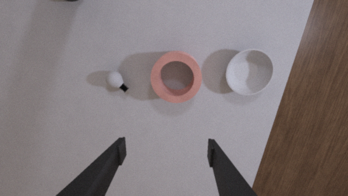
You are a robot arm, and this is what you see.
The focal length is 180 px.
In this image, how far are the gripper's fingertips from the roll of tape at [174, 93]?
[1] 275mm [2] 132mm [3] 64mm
1
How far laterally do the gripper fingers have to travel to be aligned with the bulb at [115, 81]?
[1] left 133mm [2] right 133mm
1
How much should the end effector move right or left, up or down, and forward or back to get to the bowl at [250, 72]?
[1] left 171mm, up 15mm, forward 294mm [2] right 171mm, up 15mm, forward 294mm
2
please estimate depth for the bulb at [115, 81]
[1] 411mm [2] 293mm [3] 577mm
1
